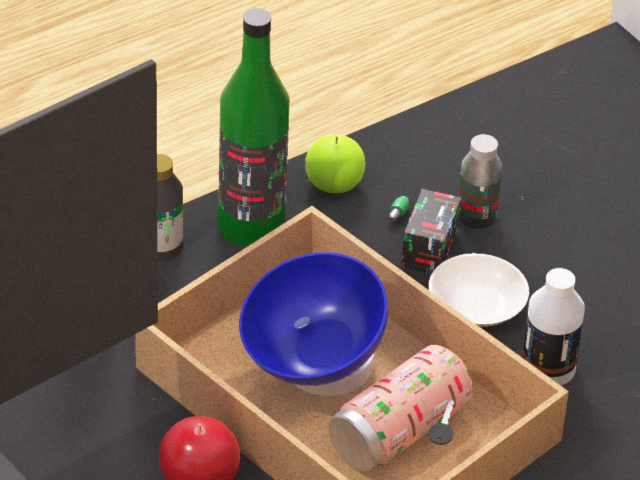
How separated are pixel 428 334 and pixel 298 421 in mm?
182

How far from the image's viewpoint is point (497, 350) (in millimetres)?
2812

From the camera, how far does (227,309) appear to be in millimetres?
2929

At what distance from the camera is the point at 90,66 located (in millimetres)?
4316

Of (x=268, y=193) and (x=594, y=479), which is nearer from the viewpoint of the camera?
(x=594, y=479)

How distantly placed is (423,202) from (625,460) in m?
0.392

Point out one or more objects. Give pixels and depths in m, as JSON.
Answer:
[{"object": "bottle", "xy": [480, 183], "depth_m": 3.001}]

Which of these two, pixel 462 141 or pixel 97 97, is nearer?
pixel 97 97

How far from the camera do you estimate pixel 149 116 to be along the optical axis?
253.7 cm

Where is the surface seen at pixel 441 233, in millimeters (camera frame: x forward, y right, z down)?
(2961, 134, -7)

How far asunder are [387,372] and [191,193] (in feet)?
4.193

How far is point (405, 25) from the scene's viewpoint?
4.422m

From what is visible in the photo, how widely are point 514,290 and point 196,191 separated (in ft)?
4.019

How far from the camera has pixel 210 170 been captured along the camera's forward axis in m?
4.146

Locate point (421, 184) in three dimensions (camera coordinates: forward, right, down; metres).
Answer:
(3.100, 0.117, -0.064)

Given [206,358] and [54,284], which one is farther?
[206,358]

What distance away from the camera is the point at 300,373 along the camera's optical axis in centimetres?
283.1

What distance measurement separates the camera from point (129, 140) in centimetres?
253.8
